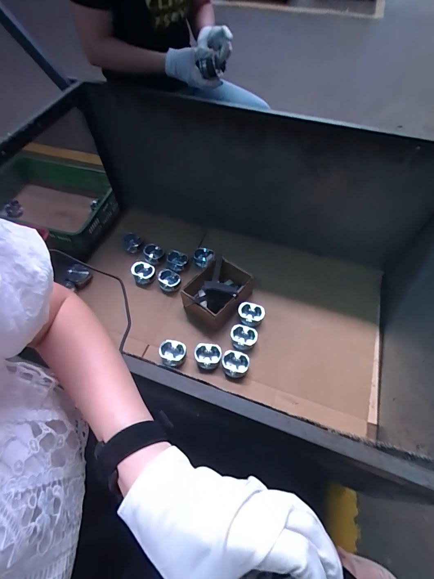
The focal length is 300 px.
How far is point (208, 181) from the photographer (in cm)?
106.8

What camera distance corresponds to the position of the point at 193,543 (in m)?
0.197

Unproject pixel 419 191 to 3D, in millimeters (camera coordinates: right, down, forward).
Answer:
(538, -260, 786)

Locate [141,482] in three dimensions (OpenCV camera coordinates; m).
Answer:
(-0.056, 0.144, 0.221)

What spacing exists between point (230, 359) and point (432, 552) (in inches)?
28.62

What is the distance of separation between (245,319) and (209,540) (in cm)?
76.0

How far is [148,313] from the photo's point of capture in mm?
1000

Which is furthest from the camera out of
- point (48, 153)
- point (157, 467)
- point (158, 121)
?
point (48, 153)

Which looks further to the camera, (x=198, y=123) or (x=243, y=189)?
(x=243, y=189)

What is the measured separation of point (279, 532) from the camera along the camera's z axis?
0.202 meters

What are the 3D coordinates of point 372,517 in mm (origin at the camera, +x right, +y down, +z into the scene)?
(449, 656, 851)

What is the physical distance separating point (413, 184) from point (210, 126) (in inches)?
21.94

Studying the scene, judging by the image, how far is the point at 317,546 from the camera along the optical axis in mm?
205

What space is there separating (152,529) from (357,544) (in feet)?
3.071

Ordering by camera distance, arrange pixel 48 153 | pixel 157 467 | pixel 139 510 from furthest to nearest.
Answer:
pixel 48 153 → pixel 157 467 → pixel 139 510

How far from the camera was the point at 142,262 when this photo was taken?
1.053 meters

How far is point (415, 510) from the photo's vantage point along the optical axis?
32.57 inches

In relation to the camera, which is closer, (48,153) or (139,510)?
(139,510)

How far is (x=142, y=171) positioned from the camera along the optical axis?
100.3 cm

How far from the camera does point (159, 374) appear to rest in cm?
39.7

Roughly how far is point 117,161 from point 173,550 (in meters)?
1.024

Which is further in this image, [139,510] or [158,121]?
[158,121]

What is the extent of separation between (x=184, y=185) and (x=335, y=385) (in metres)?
0.881
